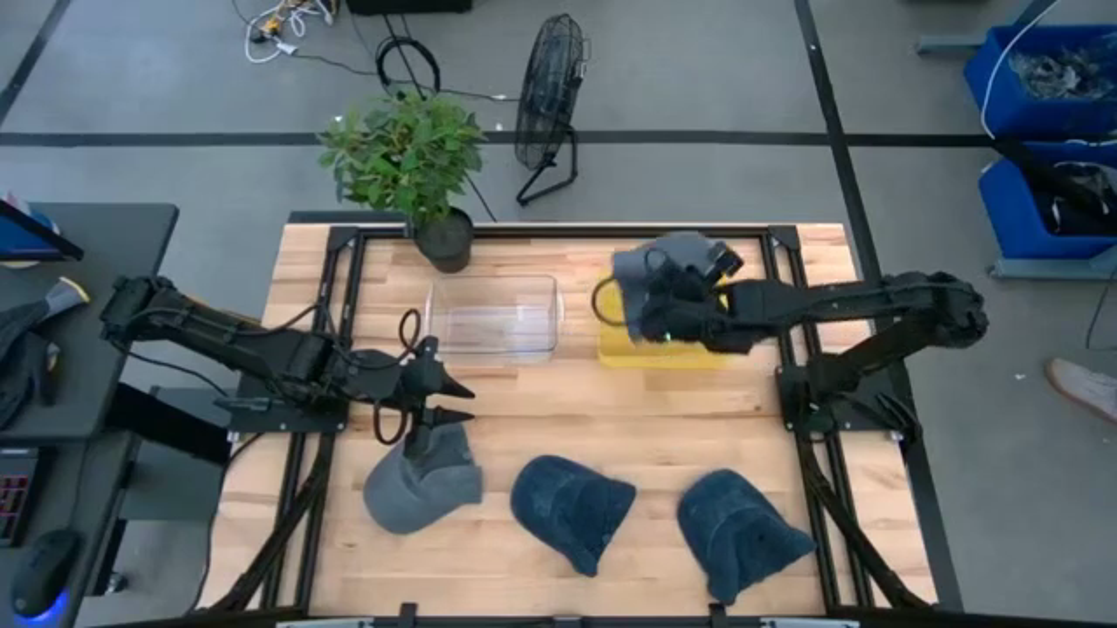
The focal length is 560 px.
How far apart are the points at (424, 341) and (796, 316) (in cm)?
52.4
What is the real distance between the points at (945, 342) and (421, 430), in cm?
68.0
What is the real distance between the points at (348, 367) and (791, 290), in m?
0.557
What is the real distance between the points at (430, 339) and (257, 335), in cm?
23.2
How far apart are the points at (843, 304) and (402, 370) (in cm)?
58.5
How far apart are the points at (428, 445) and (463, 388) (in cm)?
12.2
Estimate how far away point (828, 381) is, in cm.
88.4
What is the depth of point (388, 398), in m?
0.777
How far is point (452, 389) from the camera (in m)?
0.858
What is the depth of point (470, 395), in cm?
86.7
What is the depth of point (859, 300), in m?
0.663
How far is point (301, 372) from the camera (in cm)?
72.1
